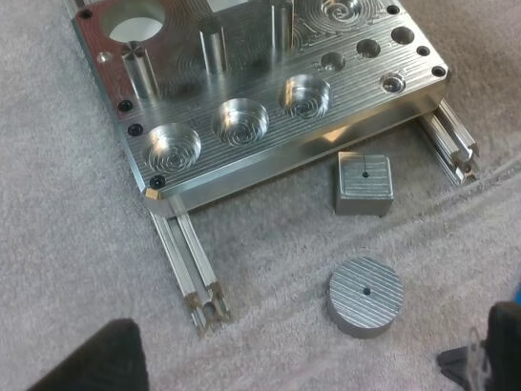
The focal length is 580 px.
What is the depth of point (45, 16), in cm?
52.7
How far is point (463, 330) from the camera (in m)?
0.403
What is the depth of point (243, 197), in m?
0.447
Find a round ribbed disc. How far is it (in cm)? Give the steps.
Location: (365, 290)
Edges: (346, 332), (380, 263)
Apparent size = √((380 − 346)² + (332 − 263)²) = 77 px
Real size ≈ 5.1 cm
Distance from the camera = focal length × real size / apparent size = 580 × 5.1 / 77 = 38.4 cm
